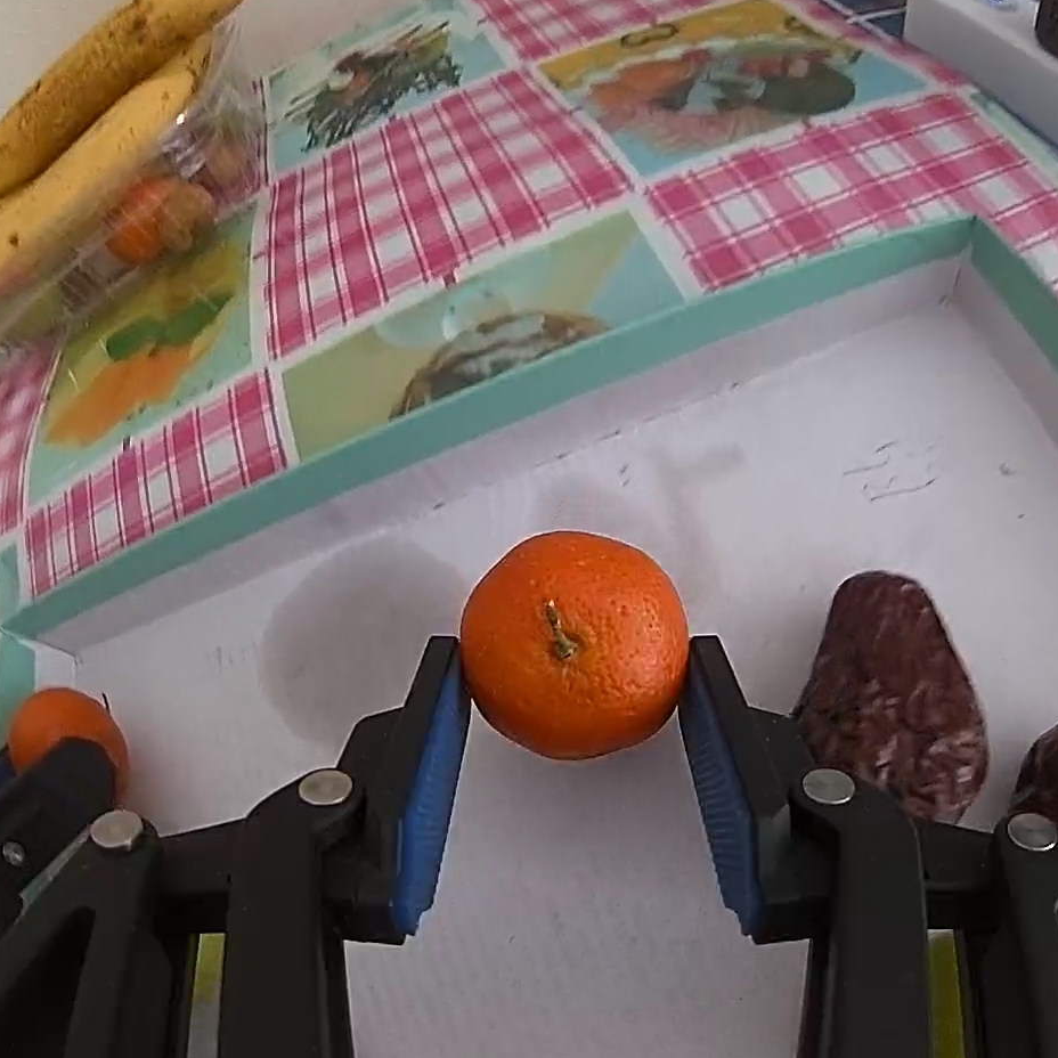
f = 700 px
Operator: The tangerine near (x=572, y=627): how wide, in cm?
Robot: Around 3.7 cm, I'd say.
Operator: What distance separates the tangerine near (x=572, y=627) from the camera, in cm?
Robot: The camera is 10.4 cm from the tangerine near (x=572, y=627).
